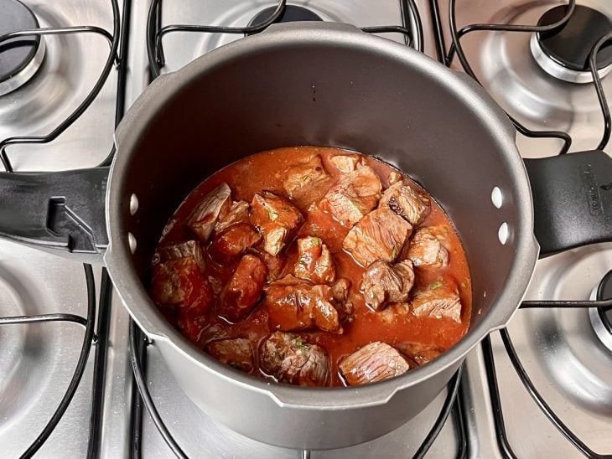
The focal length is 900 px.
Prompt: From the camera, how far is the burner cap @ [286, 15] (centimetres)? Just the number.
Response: 64.4

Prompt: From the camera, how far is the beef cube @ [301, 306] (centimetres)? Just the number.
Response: 55.6

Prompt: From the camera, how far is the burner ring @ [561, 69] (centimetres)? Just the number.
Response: 64.0

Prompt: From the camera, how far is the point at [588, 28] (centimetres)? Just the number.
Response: 65.2

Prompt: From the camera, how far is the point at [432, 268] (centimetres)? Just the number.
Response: 59.4

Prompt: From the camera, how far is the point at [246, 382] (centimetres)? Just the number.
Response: 43.0

